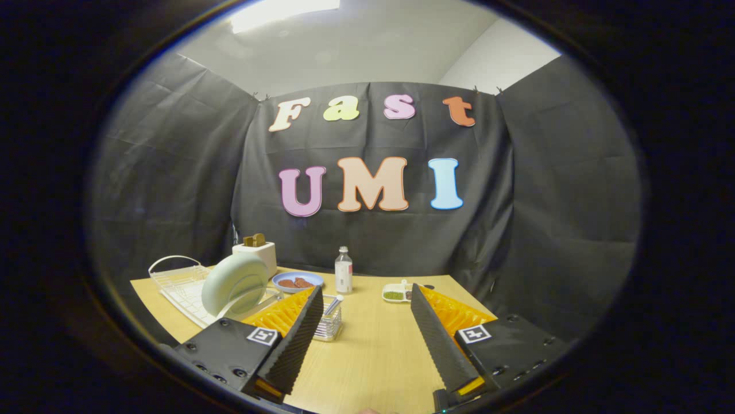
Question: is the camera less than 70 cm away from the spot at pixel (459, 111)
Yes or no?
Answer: No.

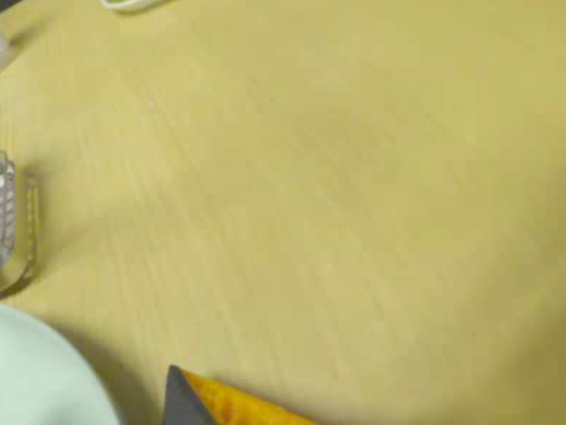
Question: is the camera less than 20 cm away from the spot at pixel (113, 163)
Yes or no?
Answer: No.

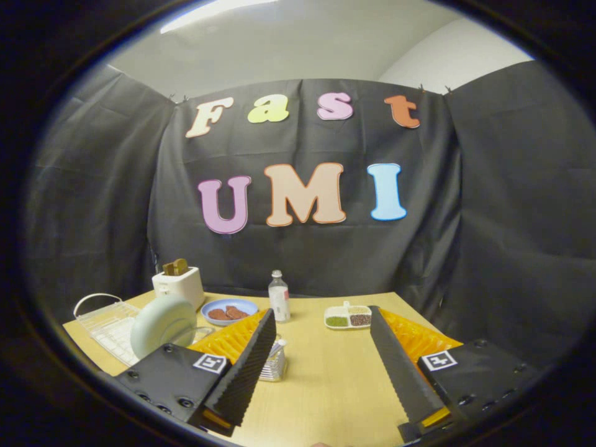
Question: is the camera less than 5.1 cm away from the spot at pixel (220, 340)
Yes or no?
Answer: No.

